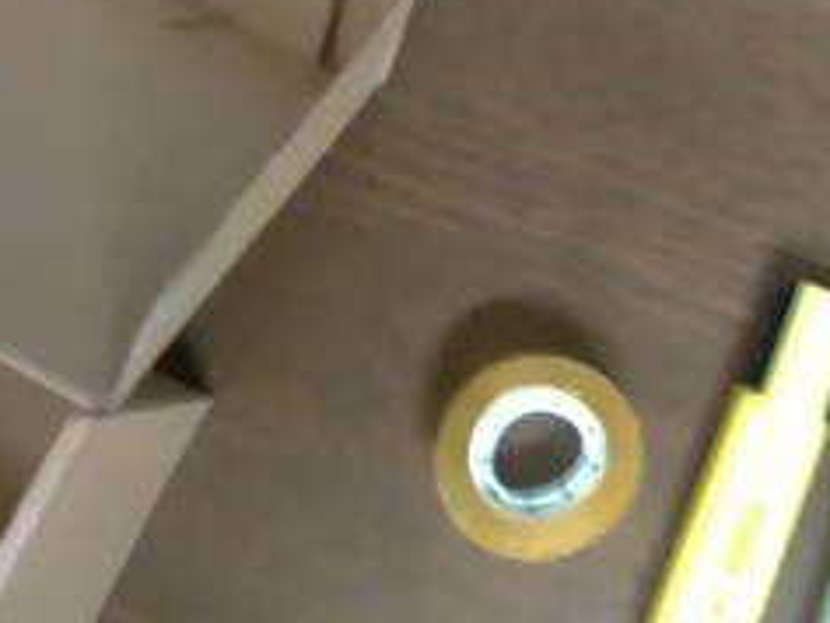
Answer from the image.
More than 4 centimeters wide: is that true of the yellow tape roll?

Yes

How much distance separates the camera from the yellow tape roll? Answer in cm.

30.6 centimeters, roughly.

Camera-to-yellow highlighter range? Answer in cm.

About 31.1 centimeters from the camera.

